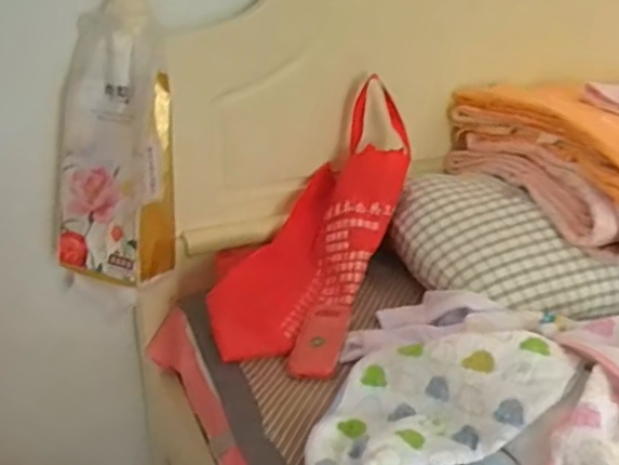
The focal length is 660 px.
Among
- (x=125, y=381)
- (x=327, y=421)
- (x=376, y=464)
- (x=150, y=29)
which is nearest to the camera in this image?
(x=376, y=464)

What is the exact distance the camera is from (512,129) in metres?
0.973

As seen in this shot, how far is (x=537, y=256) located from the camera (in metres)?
0.848

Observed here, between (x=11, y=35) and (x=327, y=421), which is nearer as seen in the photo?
(x=327, y=421)

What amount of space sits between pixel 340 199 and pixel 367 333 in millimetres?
226

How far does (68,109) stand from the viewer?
2.677 ft

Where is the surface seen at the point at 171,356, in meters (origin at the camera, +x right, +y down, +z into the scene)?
(-0.192, 0.172, 0.926)

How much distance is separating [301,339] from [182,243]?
236 millimetres

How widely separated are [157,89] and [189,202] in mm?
167

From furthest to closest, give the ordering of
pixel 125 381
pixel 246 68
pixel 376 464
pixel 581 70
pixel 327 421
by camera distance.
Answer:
pixel 581 70
pixel 125 381
pixel 246 68
pixel 327 421
pixel 376 464

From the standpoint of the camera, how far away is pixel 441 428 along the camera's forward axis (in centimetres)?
67.8

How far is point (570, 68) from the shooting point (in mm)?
1220

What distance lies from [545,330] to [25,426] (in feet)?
2.579

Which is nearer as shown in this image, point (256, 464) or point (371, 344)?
point (256, 464)

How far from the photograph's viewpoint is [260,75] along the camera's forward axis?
3.068 ft

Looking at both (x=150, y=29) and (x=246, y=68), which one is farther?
(x=246, y=68)

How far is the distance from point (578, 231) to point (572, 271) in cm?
5.6

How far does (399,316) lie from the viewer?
33.96 inches

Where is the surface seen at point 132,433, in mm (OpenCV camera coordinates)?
(-295, 334, 1106)

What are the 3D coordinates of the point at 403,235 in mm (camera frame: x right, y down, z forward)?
(133, 4, 934)

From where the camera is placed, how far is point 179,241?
93.8 cm

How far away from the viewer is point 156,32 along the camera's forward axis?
81.5 centimetres

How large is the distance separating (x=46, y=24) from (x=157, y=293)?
46.3 centimetres
